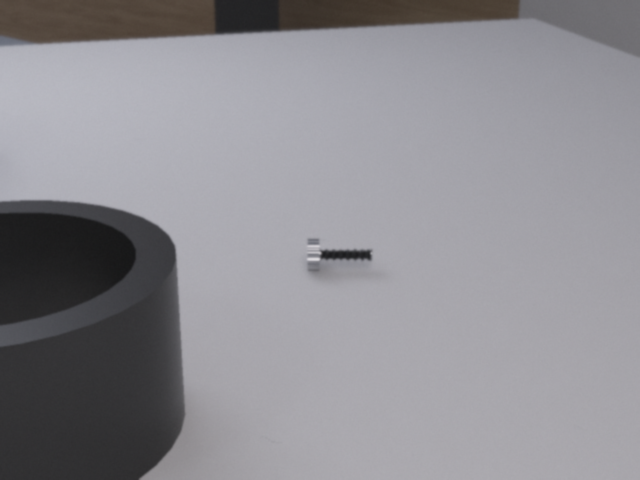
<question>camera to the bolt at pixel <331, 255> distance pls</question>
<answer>379 mm.</answer>
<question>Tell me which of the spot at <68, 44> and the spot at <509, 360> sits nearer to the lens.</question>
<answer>The spot at <509, 360>.</answer>
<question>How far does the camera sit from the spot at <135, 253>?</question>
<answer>278 mm.</answer>
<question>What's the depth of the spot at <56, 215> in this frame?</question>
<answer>302 mm.</answer>
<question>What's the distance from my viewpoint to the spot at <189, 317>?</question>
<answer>346 mm.</answer>
